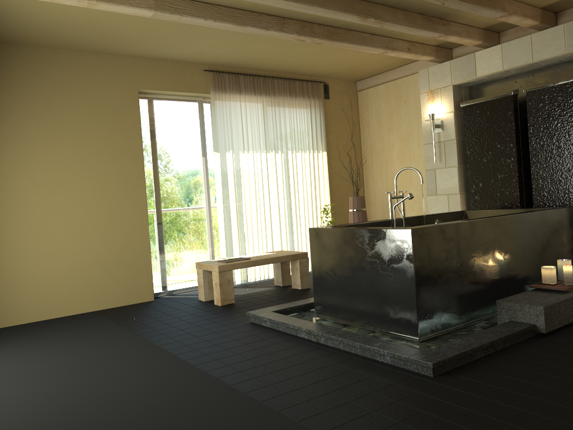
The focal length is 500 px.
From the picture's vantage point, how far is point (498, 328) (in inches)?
123

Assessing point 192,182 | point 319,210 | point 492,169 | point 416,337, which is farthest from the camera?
point 319,210

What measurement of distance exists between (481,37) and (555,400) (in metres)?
4.12

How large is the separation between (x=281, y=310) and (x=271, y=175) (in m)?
2.51

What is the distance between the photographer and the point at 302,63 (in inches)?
241

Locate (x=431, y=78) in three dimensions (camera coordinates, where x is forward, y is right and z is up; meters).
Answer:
(5.83, 1.70, 1.51)

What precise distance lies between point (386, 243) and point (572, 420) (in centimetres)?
153

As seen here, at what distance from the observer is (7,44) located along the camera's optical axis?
4701 millimetres

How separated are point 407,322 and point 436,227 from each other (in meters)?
0.65

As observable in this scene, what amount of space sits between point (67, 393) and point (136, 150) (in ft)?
10.2

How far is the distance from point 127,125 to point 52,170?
91 centimetres

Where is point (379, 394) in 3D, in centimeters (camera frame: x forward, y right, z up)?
(244, 46, -92)

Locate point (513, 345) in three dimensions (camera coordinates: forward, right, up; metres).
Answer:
(3.04, 1.39, -0.84)

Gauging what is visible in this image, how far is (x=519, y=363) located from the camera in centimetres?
272

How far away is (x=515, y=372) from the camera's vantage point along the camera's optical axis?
2596mm

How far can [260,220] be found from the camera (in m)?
6.23

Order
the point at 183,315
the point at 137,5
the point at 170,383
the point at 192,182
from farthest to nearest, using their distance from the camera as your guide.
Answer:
the point at 192,182 → the point at 183,315 → the point at 137,5 → the point at 170,383

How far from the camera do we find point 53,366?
329cm

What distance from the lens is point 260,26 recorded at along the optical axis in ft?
14.4

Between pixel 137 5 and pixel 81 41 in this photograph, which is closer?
pixel 137 5

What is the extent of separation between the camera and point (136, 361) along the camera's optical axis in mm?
3272

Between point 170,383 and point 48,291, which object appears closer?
point 170,383

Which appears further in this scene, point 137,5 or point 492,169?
point 492,169
